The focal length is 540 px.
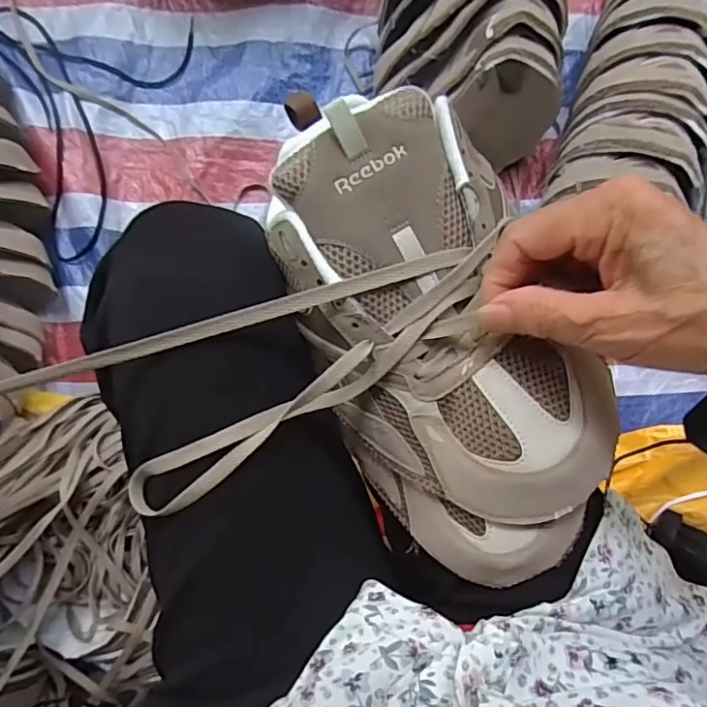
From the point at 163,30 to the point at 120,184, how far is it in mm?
210

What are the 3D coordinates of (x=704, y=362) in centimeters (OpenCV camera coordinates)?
(13.5, 0.4, 20.0)

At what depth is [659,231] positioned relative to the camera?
202 mm

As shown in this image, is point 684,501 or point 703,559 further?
point 684,501

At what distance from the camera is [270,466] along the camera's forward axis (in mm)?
304

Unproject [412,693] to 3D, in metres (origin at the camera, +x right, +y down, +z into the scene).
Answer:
(0.028, 0.160, 0.235)

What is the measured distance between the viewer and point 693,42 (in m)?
0.629

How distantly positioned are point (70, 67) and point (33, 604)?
66.1 centimetres

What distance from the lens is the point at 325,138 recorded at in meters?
0.276

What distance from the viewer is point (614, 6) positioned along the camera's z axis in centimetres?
71.5

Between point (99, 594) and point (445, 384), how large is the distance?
1.511 feet

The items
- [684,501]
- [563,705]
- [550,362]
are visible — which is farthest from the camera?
[684,501]

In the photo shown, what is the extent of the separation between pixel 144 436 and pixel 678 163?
2.006 feet

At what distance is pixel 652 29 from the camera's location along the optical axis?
25.91 inches

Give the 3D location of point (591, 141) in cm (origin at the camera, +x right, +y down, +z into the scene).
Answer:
(27.7, -23.8, 64.3)

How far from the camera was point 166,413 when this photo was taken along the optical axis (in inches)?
11.23

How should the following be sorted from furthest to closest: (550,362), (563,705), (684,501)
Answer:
1. (684,501)
2. (550,362)
3. (563,705)

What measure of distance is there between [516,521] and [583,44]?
2.478 feet

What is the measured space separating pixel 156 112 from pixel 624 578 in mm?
786

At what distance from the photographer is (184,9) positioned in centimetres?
80.6

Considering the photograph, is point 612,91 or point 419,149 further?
point 612,91

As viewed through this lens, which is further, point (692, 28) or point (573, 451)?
point (692, 28)

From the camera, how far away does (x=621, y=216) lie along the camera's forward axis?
0.207 m
